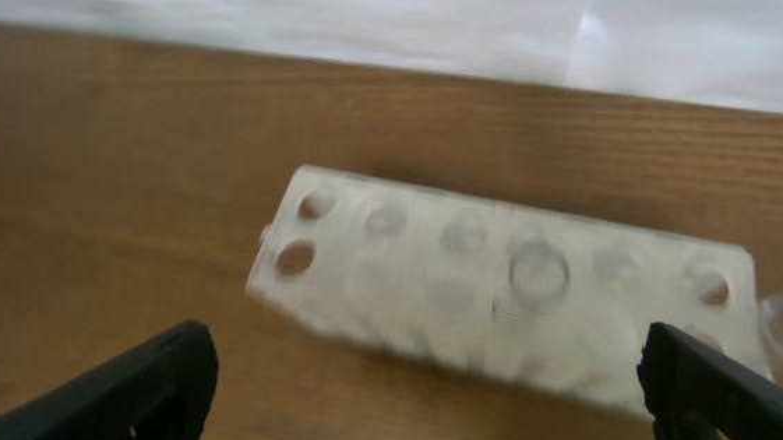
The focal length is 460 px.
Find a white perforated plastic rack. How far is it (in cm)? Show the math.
Location: (504, 289)
Endpoints: (261, 249), (762, 344)
Apparent span = √((762 - 261)² + (344 - 249)²) = 510 px
True span ≈ 18.5 cm
Depth = focal length · true span / apparent span = 460 · 18.5 / 510 = 16.7 cm
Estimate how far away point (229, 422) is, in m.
0.24
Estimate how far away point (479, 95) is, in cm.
32.2
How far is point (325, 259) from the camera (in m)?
0.18
